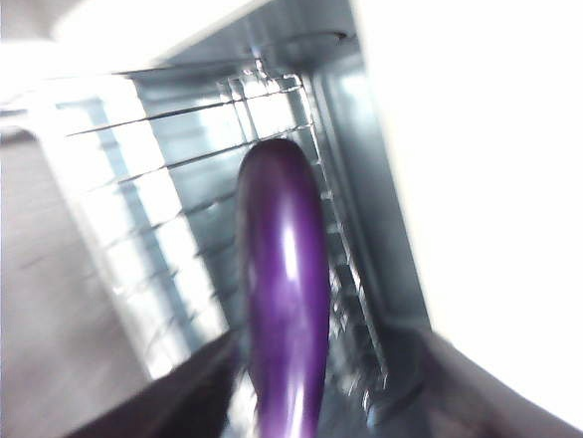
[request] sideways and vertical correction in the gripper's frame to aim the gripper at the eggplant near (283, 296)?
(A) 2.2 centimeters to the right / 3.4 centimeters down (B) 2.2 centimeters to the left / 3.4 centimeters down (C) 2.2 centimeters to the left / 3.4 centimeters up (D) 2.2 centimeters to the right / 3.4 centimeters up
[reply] B
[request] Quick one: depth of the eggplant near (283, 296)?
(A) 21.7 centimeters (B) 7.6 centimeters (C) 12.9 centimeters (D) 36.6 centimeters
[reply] A
